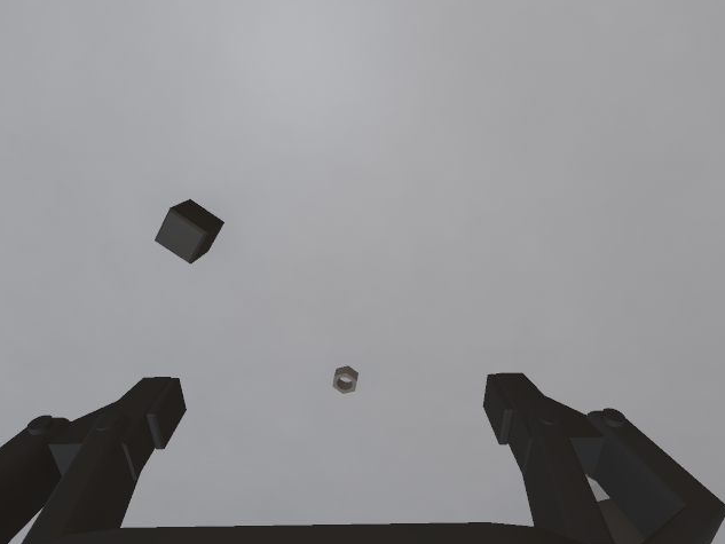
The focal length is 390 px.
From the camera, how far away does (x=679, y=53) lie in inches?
7.01

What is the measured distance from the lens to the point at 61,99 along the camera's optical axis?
0.221 metres

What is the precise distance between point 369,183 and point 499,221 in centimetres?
7.7

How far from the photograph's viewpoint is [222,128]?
0.217 meters

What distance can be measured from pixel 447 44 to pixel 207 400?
0.288 metres

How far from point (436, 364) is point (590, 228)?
0.409 ft

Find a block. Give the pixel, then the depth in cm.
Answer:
(189, 230), 21.8 cm

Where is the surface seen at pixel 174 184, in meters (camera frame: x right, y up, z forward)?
(-0.113, 0.053, 0.234)

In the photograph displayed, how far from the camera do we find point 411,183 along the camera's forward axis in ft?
0.709

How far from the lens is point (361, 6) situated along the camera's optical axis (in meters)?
0.186

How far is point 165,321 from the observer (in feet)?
0.904

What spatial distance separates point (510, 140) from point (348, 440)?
0.238 m

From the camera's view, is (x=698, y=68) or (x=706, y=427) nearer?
(x=698, y=68)

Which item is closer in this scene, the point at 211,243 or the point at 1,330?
the point at 211,243

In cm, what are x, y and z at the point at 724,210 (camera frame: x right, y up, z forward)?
(18.8, 3.2, 20.2)

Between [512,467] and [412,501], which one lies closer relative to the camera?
[512,467]

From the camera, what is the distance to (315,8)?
7.42 inches

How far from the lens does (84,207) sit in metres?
0.247

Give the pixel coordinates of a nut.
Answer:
(344,385)
